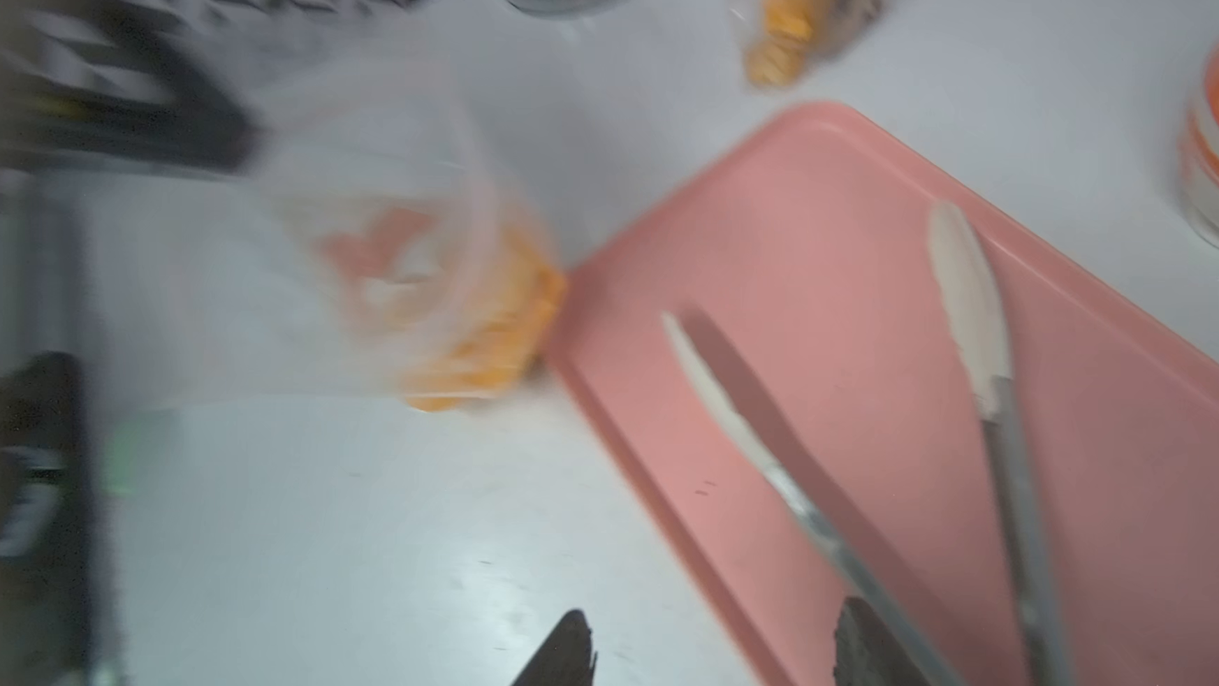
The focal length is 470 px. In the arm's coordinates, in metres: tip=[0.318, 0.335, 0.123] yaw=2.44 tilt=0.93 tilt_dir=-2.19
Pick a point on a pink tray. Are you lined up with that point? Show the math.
Pink tray: at (1179, 469)
Spot straight below the gripper: (717, 624)
Error right in the picture ~ 0.190 m
Error up in the picture ~ 0.054 m
Picture right, in the arm's axes = (cos(yaw), sin(yaw)) = (cos(2.44), sin(2.44)) = (-0.764, 0.645)
Picture up, in the arm's axes = (-sin(yaw), cos(yaw)) = (-0.645, -0.764)
Move = error right * picture right + error up * picture up = 0.190 * (-0.764, 0.645) + 0.054 * (-0.645, -0.764) = (-0.180, 0.081) m
Goal = tip + move = (0.318, 0.335) + (-0.180, 0.081) = (0.138, 0.416) m
Distance to move = sqrt((-0.180)**2 + 0.081**2) = 0.197 m
Lined up (within 0.02 m)? 0.197 >= 0.02, so no
